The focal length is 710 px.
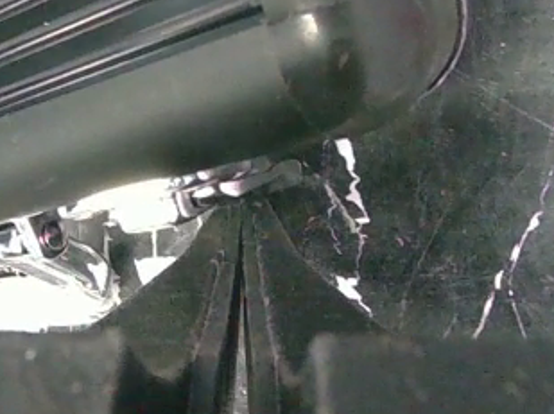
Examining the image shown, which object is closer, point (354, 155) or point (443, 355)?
point (443, 355)

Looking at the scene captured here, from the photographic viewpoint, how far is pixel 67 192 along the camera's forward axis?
0.300ft

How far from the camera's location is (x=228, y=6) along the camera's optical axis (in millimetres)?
69

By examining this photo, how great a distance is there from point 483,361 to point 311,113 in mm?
41

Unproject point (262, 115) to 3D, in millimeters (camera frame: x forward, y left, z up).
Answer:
(73, 2, 10)

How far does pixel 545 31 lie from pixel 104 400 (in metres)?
0.103

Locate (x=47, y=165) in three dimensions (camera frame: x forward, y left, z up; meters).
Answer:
(0.087, 0.029, 0.005)

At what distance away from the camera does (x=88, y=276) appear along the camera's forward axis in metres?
0.162

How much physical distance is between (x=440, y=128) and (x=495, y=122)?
0.40 inches

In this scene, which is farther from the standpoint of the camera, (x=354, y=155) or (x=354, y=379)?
(x=354, y=155)

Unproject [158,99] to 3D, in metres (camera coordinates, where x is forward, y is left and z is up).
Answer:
(0.076, 0.013, 0.012)

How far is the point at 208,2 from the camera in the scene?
7.0 centimetres

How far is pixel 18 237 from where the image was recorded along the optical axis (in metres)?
0.138

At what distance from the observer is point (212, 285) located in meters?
0.100

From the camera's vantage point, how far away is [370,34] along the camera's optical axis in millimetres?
68

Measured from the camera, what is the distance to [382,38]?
0.225ft

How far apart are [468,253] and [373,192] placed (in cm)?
2.1

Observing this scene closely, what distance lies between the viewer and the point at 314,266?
4.19 inches
